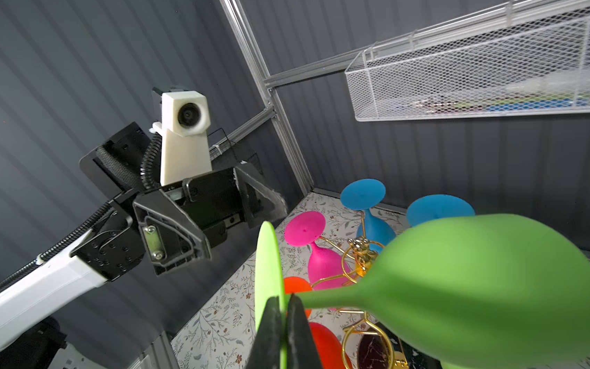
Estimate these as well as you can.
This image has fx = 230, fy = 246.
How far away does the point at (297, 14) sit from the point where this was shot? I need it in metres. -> 0.628
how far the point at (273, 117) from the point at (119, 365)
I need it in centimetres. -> 89.6
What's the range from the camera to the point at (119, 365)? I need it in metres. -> 0.684
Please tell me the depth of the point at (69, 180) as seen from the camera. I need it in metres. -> 0.553
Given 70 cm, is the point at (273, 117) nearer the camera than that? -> No.
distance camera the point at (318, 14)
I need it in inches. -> 23.2
